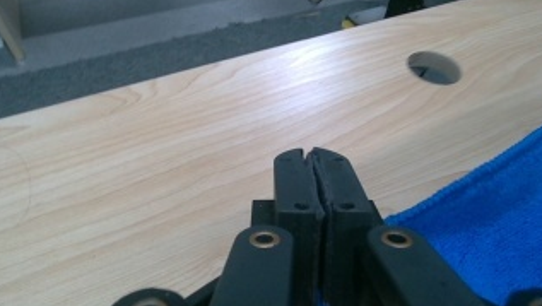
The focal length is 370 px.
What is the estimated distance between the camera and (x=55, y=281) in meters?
0.199

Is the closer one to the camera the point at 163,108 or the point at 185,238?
the point at 185,238

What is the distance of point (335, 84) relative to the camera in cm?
31.8

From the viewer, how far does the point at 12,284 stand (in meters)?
0.197

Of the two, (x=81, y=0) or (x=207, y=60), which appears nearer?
(x=207, y=60)

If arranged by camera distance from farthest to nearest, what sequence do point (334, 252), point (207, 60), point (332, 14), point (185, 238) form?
point (332, 14)
point (207, 60)
point (185, 238)
point (334, 252)

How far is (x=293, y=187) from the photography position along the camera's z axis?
9.3 cm

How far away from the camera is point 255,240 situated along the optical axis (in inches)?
2.89

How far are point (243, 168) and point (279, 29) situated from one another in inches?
49.12

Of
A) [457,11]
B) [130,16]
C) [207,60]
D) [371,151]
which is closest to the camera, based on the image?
[371,151]

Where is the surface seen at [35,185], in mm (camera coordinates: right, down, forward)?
(-152, 21, 238)

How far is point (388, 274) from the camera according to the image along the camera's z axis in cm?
6.3

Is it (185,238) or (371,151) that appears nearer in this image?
(185,238)

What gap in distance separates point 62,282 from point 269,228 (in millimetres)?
175

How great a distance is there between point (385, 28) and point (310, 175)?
0.325 meters

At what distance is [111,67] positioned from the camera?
1.215 m

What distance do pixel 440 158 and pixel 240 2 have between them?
141.2 centimetres

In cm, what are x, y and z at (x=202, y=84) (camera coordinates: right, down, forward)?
(-5.7, -5.7, 31.0)

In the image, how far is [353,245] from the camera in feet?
0.270

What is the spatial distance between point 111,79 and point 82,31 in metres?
0.310

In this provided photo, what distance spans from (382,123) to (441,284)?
242mm

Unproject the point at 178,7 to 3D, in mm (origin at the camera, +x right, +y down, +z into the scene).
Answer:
(-363, -572, 1465)

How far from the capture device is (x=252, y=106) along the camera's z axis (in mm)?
295
